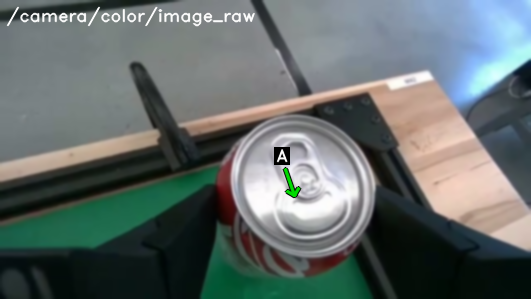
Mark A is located 0.6 in from the end effector's fingertips.
